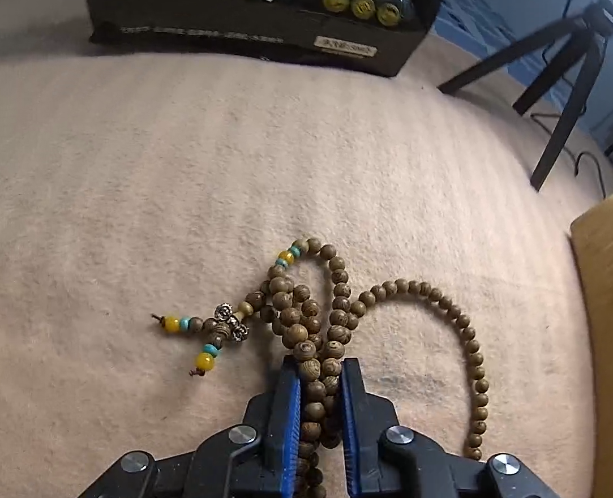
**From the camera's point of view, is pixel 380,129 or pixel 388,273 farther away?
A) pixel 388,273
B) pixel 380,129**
B

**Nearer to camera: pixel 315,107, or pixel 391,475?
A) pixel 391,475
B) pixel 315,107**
A

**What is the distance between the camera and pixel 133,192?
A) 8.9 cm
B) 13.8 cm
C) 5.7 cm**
B

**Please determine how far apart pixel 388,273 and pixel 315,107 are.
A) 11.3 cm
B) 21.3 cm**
A

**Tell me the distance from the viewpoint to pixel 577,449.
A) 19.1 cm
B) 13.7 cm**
B

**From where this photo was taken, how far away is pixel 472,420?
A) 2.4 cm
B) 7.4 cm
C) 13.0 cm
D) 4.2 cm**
C

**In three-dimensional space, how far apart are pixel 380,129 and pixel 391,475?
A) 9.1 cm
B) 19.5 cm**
B

